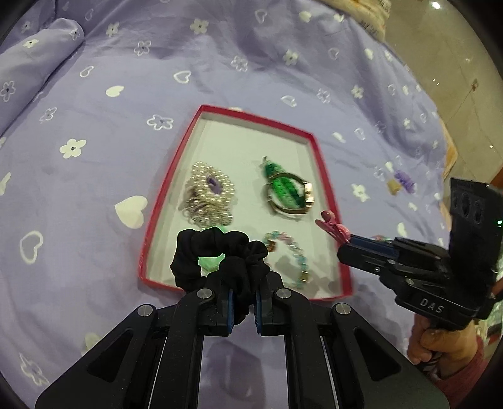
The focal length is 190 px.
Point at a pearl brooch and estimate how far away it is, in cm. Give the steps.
Location: (208, 192)
Edges: (186, 192), (232, 201)
Size in pixels = √((232 - 186)² + (201 - 192)²) = 47 px
Physical size ≈ 5.4 cm
Distance from the camera = focal length · physical size / size in pixels = 190 · 5.4 / 47 = 21.8 cm
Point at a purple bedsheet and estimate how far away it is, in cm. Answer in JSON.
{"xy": [110, 188], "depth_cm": 18.4}
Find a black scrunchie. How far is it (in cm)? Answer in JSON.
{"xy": [216, 252], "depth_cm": 10.8}
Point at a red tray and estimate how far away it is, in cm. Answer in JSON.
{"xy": [260, 120], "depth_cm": 31.8}
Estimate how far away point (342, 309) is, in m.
0.06
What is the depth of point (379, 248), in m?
0.14
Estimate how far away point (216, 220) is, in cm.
20.6
